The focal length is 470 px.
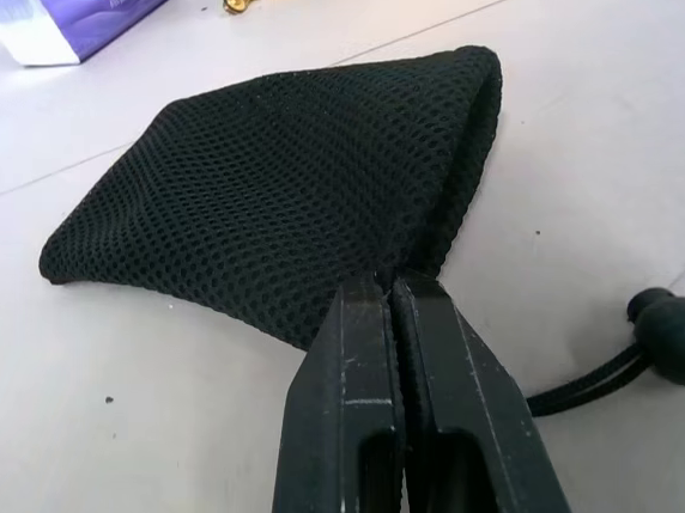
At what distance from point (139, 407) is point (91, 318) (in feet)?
0.140

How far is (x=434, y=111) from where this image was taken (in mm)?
125

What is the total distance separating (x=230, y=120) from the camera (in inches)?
7.00

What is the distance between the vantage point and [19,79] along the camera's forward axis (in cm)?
36.5

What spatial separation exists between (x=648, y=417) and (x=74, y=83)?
14.31 inches

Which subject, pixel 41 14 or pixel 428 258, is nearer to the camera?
pixel 428 258

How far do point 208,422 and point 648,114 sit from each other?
5.57 inches

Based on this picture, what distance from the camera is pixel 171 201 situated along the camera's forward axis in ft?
0.517

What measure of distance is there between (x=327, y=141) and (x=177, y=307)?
0.066 meters

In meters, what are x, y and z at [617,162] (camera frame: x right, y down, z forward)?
(0.072, -0.025, 0.123)

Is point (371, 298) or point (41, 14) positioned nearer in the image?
point (371, 298)

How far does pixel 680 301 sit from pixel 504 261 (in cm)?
3.5

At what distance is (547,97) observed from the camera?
14.8 centimetres

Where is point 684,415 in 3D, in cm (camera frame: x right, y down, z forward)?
(5.8, 2.7, 8.1)

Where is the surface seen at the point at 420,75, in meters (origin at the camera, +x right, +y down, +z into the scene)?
(0.023, -0.052, 0.136)

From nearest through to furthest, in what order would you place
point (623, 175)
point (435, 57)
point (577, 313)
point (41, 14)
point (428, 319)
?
point (428, 319), point (577, 313), point (623, 175), point (435, 57), point (41, 14)

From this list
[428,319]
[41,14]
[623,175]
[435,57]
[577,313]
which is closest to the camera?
[428,319]

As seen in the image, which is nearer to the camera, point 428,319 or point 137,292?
point 428,319

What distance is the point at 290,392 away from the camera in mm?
65

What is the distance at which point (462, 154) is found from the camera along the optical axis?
12.6 cm

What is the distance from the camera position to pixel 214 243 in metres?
0.134

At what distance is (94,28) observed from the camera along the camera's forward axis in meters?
0.339

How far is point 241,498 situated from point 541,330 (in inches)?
2.73
